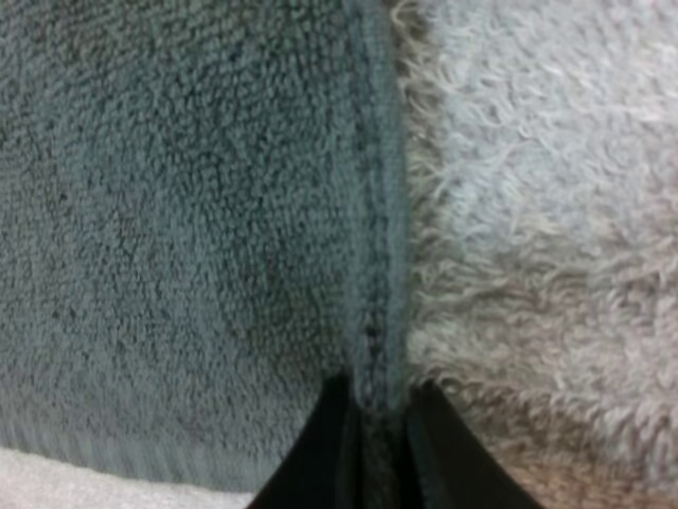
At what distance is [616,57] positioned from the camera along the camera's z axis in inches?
3.26

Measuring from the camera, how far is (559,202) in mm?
93

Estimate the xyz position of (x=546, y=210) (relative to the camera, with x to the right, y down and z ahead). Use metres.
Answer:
(0.029, -0.008, 0.094)

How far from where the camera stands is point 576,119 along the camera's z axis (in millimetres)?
88

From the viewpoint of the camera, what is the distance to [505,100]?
0.092 metres

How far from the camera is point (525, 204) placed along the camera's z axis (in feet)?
0.312

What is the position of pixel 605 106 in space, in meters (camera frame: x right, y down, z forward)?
(0.034, -0.021, 0.085)

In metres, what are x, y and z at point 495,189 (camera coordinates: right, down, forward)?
(0.022, -0.011, 0.097)

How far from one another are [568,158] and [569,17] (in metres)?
0.018

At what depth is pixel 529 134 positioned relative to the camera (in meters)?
0.092

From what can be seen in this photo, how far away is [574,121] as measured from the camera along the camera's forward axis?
0.088m

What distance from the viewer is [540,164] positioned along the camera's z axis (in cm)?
9.2

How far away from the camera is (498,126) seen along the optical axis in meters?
0.094

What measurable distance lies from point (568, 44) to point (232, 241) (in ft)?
0.226
